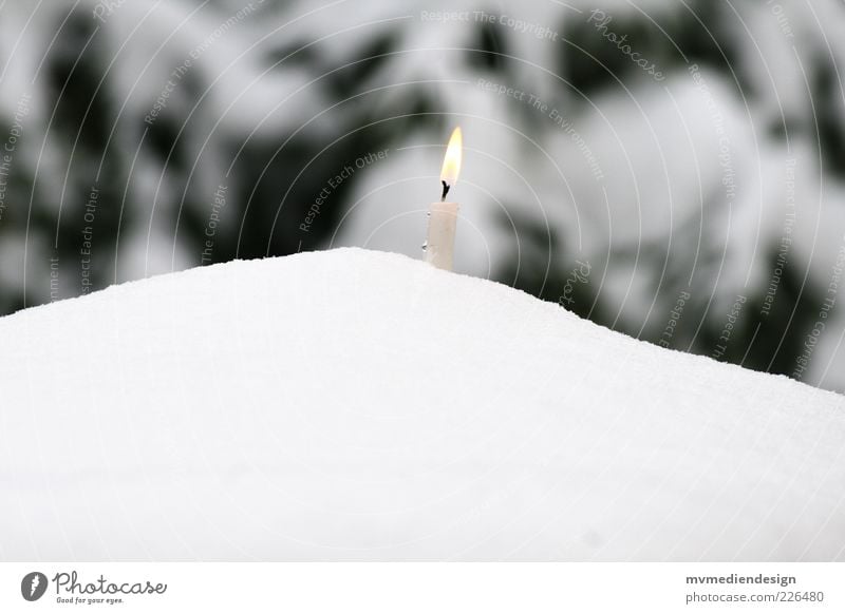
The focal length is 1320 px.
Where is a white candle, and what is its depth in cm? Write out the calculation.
Pixel: (445, 209)
Edges: (437, 267), (456, 128)
Span in the image = √((456 - 437)² + (267 - 128)²) = 140 px
Real span ≈ 6.0 cm
Distance = focal length × real span / span in the image = 1320 × 6.0 / 140 = 56.6 cm
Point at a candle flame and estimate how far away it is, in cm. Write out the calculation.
Pixel: (452, 158)
Edges: (447, 185), (458, 126)
Span in the image = √((458 - 447)² + (185 - 126)²) = 60 px
Real span ≈ 2.7 cm
Distance = focal length × real span / span in the image = 1320 × 2.7 / 60 = 59.4 cm
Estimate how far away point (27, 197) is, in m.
0.701
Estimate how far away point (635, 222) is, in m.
0.714
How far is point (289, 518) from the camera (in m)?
0.406
